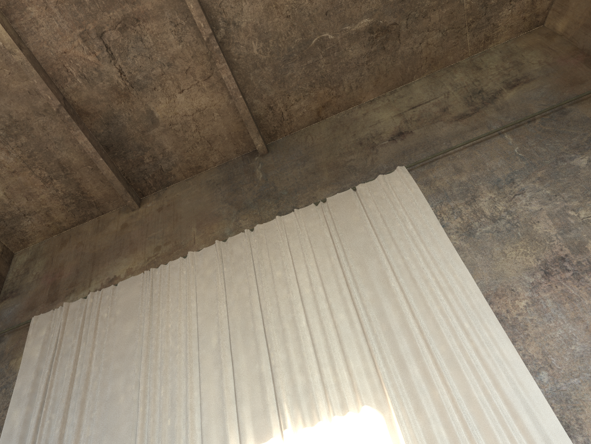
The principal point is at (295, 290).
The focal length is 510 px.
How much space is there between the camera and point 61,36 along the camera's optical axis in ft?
30.2

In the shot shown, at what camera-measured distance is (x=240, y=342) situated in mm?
7628

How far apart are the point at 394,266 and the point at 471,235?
1283 mm

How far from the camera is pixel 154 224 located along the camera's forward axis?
1090cm

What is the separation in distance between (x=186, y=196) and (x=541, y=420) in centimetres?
836

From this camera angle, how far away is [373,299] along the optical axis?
7.28 meters

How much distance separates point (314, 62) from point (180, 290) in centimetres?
538

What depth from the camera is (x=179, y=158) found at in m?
11.3

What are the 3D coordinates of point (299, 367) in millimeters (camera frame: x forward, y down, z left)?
(6980, 1054, -52)

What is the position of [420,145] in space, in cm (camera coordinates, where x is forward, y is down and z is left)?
(942, -269, -232)

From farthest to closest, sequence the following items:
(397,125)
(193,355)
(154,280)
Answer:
(397,125) > (154,280) > (193,355)

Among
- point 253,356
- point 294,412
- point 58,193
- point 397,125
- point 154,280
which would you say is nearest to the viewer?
point 294,412

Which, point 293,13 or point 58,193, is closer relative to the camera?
point 293,13

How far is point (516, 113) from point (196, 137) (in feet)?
21.0

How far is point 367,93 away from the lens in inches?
431

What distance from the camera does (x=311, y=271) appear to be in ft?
26.4

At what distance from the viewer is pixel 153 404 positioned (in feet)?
24.4

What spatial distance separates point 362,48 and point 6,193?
8.25 metres

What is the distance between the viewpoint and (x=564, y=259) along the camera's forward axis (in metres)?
6.78

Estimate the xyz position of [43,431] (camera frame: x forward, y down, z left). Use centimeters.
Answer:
(789, 219, 392)

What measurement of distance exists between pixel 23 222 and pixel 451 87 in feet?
32.4

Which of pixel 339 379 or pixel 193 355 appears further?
pixel 193 355

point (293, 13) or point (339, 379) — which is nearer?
point (339, 379)
